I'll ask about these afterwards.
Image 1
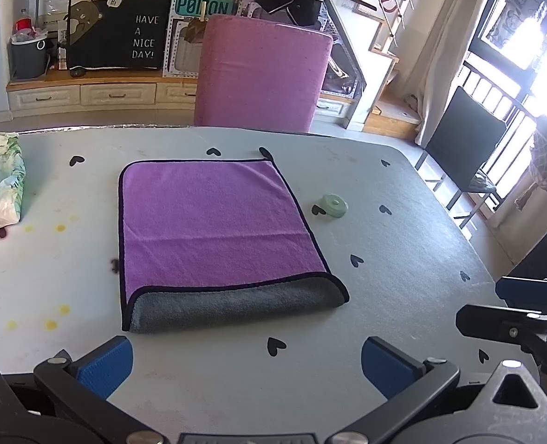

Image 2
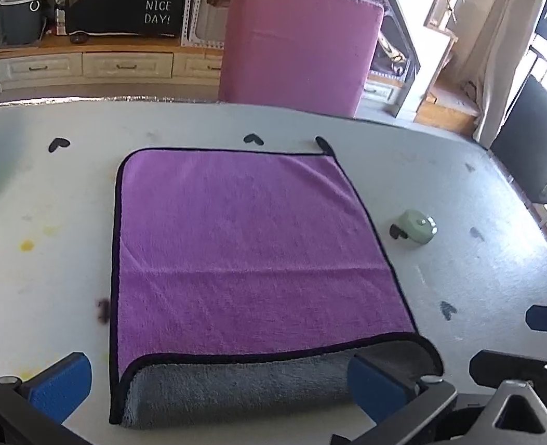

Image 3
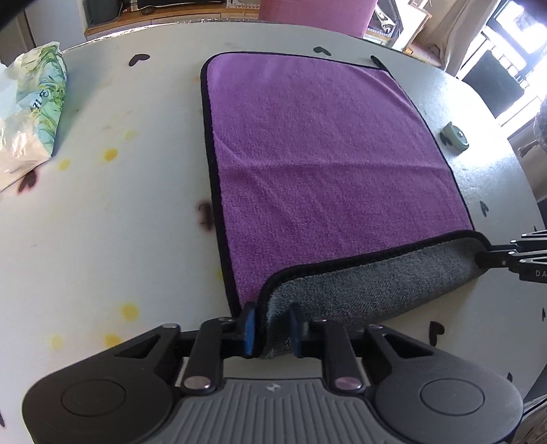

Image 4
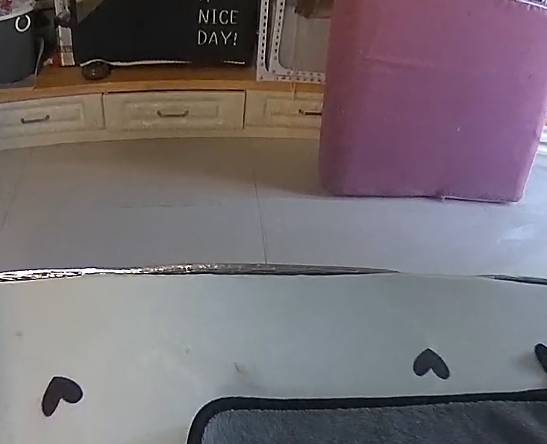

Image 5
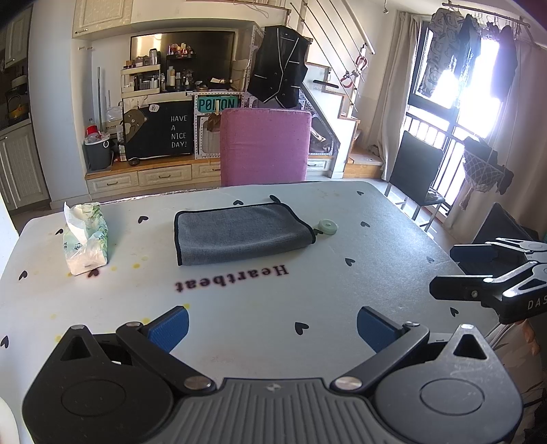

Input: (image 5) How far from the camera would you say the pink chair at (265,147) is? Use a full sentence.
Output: The camera is separated from the pink chair at (265,147) by 1.97 metres.
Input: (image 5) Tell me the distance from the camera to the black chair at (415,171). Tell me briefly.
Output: The black chair at (415,171) sits 1.64 metres from the camera.
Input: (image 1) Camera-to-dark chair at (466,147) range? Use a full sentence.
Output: The picture puts the dark chair at (466,147) at a depth of 1.67 metres.
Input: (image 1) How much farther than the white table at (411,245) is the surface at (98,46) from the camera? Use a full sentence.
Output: The difference in camera distance, the surface at (98,46) minus the white table at (411,245), is 1.11 metres.
